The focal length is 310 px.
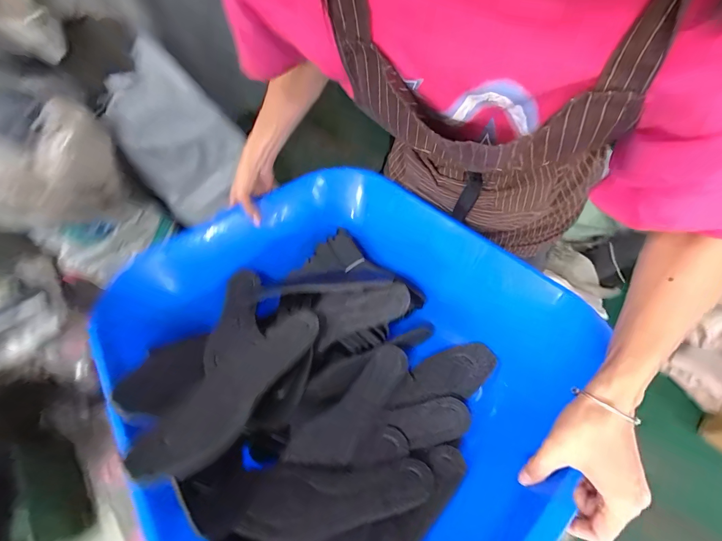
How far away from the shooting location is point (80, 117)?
35.05 inches

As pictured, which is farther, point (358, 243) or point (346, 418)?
point (358, 243)

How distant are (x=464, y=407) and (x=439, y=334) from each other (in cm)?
12.2

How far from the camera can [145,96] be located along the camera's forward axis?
3.204ft

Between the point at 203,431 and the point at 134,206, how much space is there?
1.10 metres

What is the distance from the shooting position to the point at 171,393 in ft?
1.18

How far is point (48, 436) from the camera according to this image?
1.579 ft

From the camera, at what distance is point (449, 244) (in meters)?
0.55

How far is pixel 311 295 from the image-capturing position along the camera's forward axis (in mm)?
495

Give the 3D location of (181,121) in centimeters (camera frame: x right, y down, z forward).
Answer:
(-62.5, -51.9, 106.2)

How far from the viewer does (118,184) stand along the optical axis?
39.01 inches

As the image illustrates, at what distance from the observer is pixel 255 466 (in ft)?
1.22

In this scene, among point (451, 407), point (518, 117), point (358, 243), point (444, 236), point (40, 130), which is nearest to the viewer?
point (518, 117)

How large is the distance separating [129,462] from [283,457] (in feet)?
0.56

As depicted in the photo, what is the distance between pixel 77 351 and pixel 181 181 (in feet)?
2.34

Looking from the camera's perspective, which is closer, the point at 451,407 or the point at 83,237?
the point at 451,407

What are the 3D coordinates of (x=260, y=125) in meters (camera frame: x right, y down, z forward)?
(-0.160, -0.230, 0.483)

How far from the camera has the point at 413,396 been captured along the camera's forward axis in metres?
0.48

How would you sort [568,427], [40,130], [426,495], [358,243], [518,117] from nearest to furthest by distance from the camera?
1. [518,117]
2. [568,427]
3. [426,495]
4. [358,243]
5. [40,130]

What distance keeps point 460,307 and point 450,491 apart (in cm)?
26.8

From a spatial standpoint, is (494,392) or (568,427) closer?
(568,427)

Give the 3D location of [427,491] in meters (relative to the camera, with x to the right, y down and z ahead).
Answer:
(0.081, 0.267, 0.370)

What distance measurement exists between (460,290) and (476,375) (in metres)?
0.14
